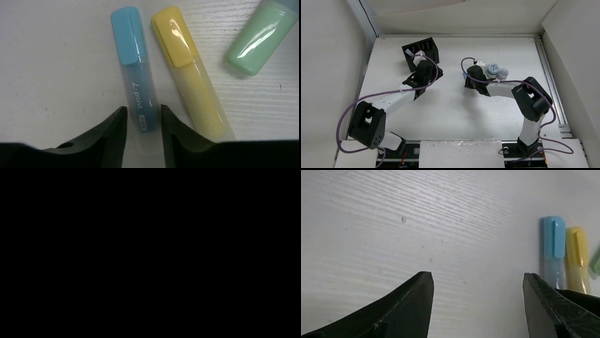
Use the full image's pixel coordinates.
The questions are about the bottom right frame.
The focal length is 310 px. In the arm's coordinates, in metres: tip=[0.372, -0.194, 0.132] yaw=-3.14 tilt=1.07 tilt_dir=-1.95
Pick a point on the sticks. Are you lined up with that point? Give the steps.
Sticks: at (553, 240)
Spot straight below the gripper: (398, 272)
Error right in the picture ~ 0.159 m
Error up in the picture ~ 0.030 m
Picture right, in the arm's axes = (cos(yaw), sin(yaw)) = (cos(-3.14), sin(-3.14)) = (-1.000, -0.002)
Picture up, in the arm's axes = (-sin(yaw), cos(yaw)) = (0.002, -1.000)
Move = error right * picture right + error up * picture up = 0.159 * (-1.000, -0.002) + 0.030 * (0.002, -1.000) = (-0.159, -0.030) m
New position = tip + move = (0.372, -0.194) + (-0.159, -0.030) = (0.213, -0.224) m
Length of the move = sqrt((-0.159)**2 + (-0.030)**2) = 0.162 m
Lined up (within 0.02 m)? 0.162 >= 0.02, so no
